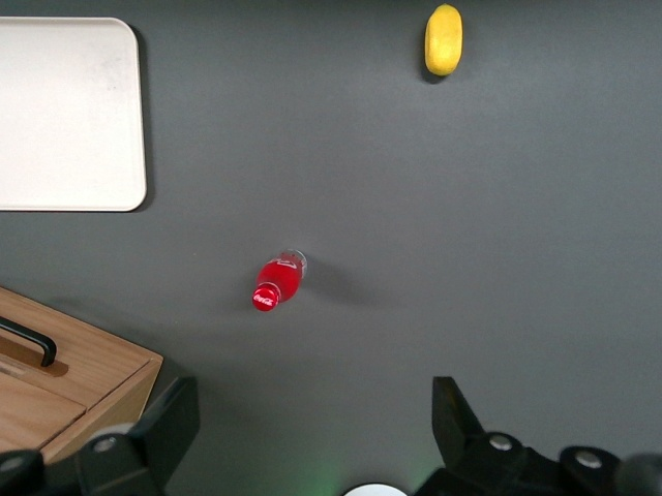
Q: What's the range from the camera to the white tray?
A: 57.5 cm.
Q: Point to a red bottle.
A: (x=280, y=280)
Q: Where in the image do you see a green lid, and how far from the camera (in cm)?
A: Not in view.
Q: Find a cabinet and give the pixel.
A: (x=93, y=377)
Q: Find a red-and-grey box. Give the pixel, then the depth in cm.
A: Red-and-grey box not visible.
